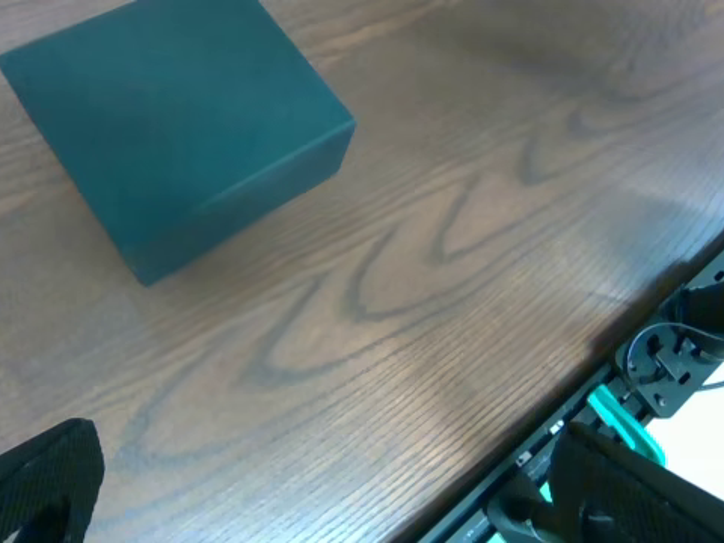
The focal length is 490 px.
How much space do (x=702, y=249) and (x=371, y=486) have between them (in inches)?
16.84

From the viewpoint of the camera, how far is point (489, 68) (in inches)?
21.61

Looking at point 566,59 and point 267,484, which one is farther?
point 566,59

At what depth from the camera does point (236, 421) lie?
14.63 inches

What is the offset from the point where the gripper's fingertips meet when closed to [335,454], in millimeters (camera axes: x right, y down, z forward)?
(-13, 110, 288)

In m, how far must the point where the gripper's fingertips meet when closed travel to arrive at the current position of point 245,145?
0.298

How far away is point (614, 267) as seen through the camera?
505mm

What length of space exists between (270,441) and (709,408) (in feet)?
1.339

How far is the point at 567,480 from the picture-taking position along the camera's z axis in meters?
0.092

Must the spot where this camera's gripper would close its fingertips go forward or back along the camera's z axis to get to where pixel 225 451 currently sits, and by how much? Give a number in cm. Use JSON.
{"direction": "forward", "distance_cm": 26.8}

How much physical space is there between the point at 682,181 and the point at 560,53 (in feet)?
0.648

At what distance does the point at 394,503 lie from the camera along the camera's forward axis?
0.382 metres

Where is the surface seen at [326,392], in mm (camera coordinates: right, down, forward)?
(-30, 98, 396)

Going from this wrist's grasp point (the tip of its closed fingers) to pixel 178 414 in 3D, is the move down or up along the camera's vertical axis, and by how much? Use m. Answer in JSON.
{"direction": "down", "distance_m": 0.075}

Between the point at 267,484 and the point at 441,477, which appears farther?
the point at 441,477

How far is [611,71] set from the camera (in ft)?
1.949

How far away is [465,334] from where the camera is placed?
44.2 centimetres

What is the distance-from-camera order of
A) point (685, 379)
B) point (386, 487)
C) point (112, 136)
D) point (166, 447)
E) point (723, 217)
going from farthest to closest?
1. point (723, 217)
2. point (685, 379)
3. point (386, 487)
4. point (166, 447)
5. point (112, 136)

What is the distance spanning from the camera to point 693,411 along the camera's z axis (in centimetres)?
47.5

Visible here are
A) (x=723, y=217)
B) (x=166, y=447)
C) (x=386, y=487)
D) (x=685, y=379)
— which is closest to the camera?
(x=166, y=447)

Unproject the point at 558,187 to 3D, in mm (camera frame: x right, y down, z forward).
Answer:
(200, -86, 520)

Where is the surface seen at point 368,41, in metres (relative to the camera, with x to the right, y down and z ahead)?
(0.006, -0.244, 0.521)

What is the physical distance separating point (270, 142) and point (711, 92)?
56.8 centimetres

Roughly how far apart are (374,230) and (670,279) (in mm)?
310

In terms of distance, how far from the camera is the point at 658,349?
1.495 ft

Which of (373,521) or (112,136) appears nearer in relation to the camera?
(112,136)

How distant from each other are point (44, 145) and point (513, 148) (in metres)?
0.447
